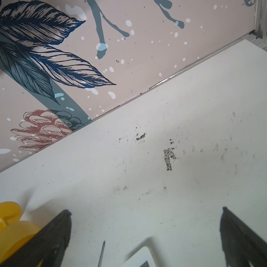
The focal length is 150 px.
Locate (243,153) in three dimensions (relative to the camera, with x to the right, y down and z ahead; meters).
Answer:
(0.182, 0.031, 0.231)

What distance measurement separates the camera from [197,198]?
23.3cm

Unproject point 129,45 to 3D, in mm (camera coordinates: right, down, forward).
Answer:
(-8, -219, 396)

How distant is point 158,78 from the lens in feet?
1.518

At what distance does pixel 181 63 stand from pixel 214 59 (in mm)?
92

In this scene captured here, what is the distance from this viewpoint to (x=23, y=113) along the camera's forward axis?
51.0 centimetres

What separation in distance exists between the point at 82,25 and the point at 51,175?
1.251ft

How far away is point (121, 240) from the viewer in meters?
0.262

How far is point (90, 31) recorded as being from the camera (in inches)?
14.60

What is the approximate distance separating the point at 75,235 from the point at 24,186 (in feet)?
0.938

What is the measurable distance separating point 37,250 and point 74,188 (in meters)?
0.338

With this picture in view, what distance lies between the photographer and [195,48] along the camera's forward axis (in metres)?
0.411

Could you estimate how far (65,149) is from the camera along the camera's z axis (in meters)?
0.490

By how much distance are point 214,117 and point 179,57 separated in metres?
0.223

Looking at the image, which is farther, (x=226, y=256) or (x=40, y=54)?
(x=40, y=54)

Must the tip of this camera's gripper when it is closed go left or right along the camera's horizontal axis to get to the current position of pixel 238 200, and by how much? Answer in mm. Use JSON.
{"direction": "right", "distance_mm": 146}

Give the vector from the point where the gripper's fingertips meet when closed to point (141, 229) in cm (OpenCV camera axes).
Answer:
(0.7, 10.1, 15.9)

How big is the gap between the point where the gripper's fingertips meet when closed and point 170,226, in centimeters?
17.2

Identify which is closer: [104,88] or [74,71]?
[74,71]

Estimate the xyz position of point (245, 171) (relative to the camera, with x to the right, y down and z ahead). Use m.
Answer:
(0.174, 0.055, 0.218)

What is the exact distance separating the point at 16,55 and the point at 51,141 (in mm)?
294

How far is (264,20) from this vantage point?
1.132ft

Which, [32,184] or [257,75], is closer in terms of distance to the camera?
[257,75]

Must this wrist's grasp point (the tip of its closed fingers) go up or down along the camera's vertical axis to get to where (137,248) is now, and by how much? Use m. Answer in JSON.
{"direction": "down", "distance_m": 0.122}

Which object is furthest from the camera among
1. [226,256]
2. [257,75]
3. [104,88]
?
[104,88]

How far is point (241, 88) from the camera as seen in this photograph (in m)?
0.293

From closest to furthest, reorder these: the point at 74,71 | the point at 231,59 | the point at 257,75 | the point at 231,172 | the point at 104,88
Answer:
the point at 231,172 < the point at 257,75 < the point at 231,59 < the point at 74,71 < the point at 104,88
